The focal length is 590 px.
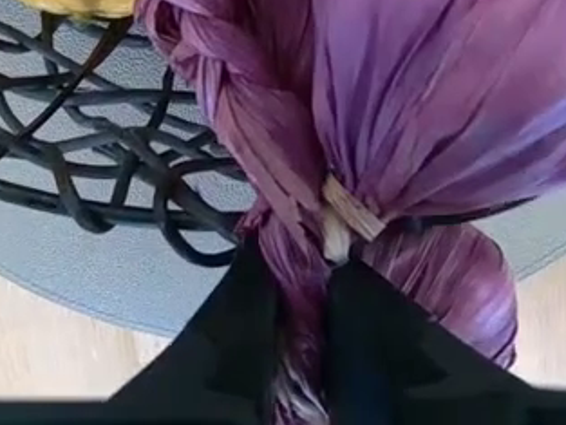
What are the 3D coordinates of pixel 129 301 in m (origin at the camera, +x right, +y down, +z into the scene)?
(-0.060, 0.034, 0.227)

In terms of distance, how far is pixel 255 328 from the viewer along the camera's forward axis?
73 millimetres

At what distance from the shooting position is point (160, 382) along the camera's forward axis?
0.199 ft

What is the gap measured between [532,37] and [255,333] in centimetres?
5.9

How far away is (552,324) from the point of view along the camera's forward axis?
238mm

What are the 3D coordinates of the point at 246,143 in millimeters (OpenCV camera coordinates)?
(-6, -11, 97)

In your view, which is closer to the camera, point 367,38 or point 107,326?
point 367,38

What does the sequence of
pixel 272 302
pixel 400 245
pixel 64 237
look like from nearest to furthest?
pixel 272 302 < pixel 400 245 < pixel 64 237

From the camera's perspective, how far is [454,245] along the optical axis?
4.26 inches

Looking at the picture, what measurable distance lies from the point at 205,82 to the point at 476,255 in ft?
0.19

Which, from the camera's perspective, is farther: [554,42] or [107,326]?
[107,326]

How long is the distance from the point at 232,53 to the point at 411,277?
4.9 cm

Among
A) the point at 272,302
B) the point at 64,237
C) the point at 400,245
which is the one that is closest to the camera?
the point at 272,302

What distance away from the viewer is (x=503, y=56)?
0.09 meters

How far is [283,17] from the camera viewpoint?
9.9 cm

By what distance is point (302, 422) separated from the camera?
99 mm

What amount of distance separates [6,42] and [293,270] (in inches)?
4.65

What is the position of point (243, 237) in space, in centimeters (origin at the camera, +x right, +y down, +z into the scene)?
(-0.7, 0.4, 10.2)

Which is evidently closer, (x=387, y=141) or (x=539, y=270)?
(x=387, y=141)

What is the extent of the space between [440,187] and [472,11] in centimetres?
2.7

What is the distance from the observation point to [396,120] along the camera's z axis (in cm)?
9.3

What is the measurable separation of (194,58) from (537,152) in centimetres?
5.6

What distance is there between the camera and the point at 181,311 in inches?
9.06
